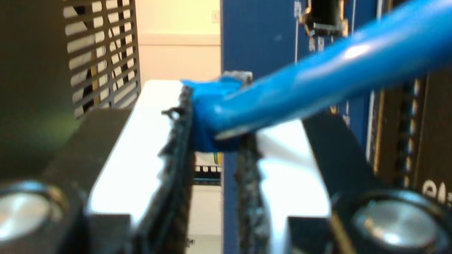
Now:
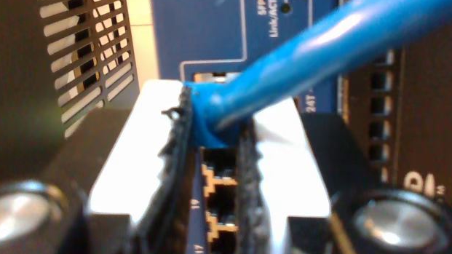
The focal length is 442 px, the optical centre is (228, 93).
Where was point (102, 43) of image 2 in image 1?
[114, 61]
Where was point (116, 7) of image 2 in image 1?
[126, 29]
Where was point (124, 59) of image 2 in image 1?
[130, 78]
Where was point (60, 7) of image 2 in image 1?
[82, 26]
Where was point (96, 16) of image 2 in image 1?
[110, 36]
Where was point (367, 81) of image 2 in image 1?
[398, 107]
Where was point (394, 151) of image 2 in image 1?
[416, 164]
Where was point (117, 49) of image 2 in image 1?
[124, 68]
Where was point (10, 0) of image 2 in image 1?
[42, 18]
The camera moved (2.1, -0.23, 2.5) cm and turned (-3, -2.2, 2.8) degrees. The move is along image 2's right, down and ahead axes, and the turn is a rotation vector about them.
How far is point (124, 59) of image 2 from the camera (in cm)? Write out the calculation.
Same point in image 1: (130, 78)
Lens distortion: small
Corrected for the turn = (130, 78) rotated by (3, 2.2, -2.8) degrees = (146, 59)
Parallax in x = 146 − 124 = 22 px
Pixels from centre = 146 − 228 = -82 px
Depth = (focal length × move right − pixels from centre × move ahead) ÷ parallax = (442 × 2.1 − (-82) × 2.5) ÷ 22 = (928.2 − (-205)) ÷ 22 = 1133.2 ÷ 22 = 51.5 cm
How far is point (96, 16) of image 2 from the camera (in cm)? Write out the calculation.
Same point in image 1: (110, 36)
Lens distortion: small
Corrected for the turn = (110, 36) rotated by (3, 2.2, -2.8) degrees = (124, 18)
Parallax in x = 124 − 96 = 28 px
Pixels from centre = 124 − 228 = -104 px
Depth = (focal length × move right − pixels from centre × move ahead) ÷ parallax = (442 × 2.1 − (-104) × 2.5) ÷ 28 = (928.2 − (-260)) ÷ 28 = 1188.2 ÷ 28 = 42.4 cm
